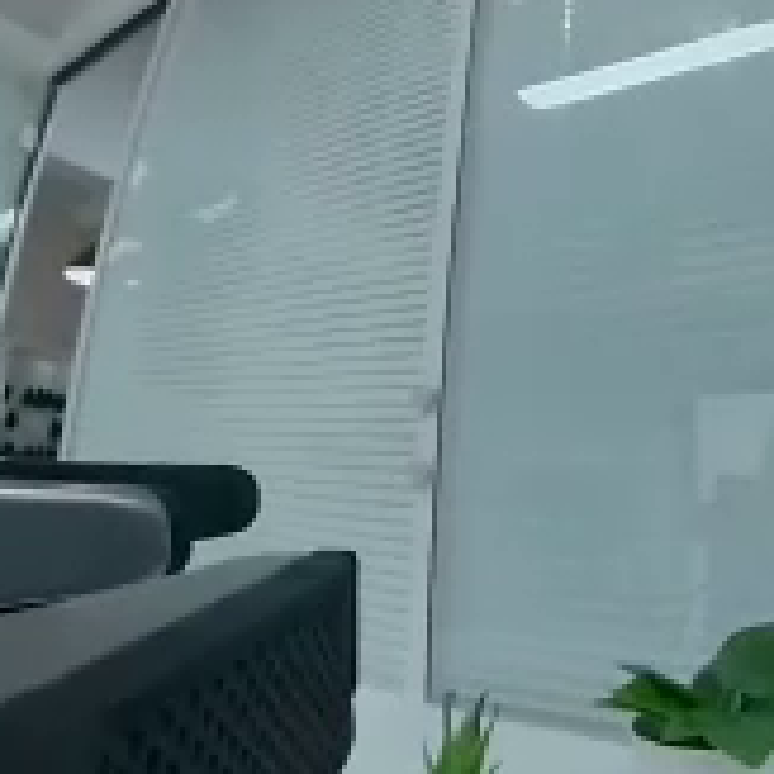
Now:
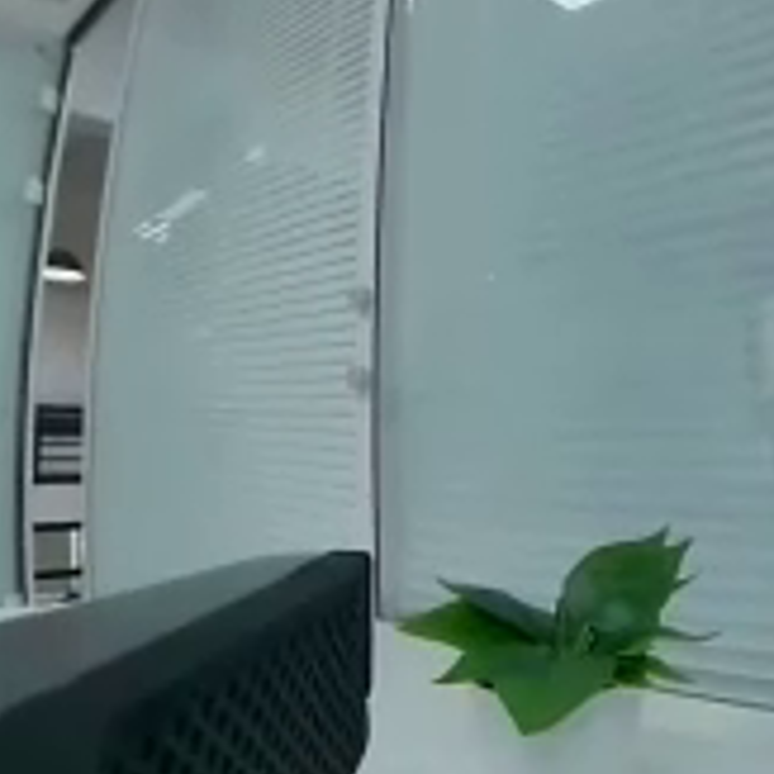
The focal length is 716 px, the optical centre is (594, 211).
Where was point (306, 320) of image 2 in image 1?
[353, 408]
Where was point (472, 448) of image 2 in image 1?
[539, 540]
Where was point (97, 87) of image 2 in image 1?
[90, 138]
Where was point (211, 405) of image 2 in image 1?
hidden
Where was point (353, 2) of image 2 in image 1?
[418, 107]
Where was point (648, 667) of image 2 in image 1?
out of view
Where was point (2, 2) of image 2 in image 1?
out of view
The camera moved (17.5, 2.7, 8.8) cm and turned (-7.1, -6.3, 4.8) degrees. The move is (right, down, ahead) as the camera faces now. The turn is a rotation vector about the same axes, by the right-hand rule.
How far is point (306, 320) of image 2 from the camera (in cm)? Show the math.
Match in image 1: (353, 408)
Lens distortion: too large to triangulate
Depth by eye ≈ 90.3 cm
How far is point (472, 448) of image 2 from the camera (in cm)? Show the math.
Match in image 1: (539, 540)
Lens distortion: too large to triangulate
Depth by eye ≈ 70.6 cm
